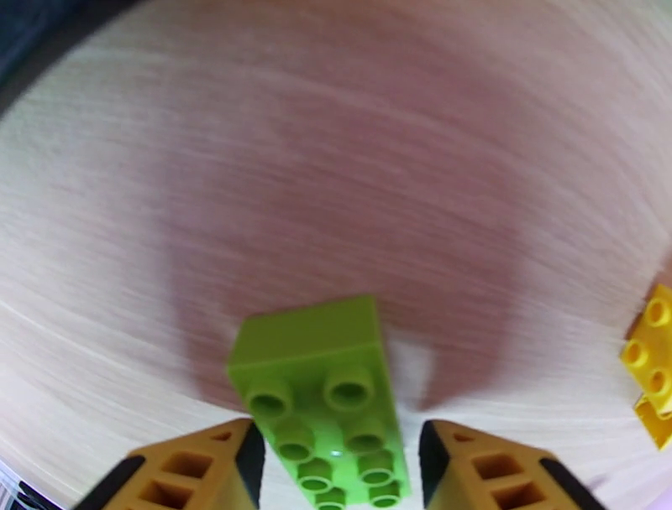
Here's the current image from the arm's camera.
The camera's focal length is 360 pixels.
the spot at column 111, row 243 depth from viewpoint	0.074 metres.
depth at the long light green brick at column 323, row 394	0.067 metres.
the spot at column 522, row 120 camera depth	0.063 metres.
foreground pick, the spot at column 221, row 396 vs the spot at column 305, row 171	The spot at column 305, row 171.
the spot at column 269, row 122 compared to the spot at column 121, row 408, nearer	The spot at column 269, row 122.
